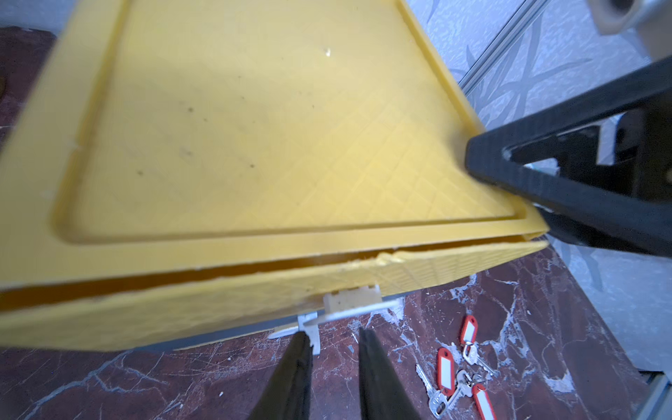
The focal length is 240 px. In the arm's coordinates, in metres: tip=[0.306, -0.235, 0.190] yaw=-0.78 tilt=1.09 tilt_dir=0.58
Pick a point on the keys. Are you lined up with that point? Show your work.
Keys: at (459, 379)
Spot straight below the gripper: (269, 361)
Offset right in the image: about 0.238 m
Offset up in the image: about -0.018 m
Image right, in the arm's axes = (cos(yaw), sin(yaw)) = (cos(-0.78), sin(-0.78)) = (0.711, -0.703)
Image up, in the arm's axes = (-sin(yaw), cos(yaw)) = (0.703, 0.711)
Move = offset right * image right + offset up * image up = 0.238 * (0.711, -0.703) + (-0.018) * (0.703, 0.711) = (0.157, -0.180) m
Goal = tip + move = (0.306, -0.235) + (0.157, -0.180) = (0.463, -0.415) m
Length of the move = sqrt(0.157^2 + (-0.180)^2) = 0.239 m
Lined up (within 0.02 m)? 0.239 >= 0.02, so no
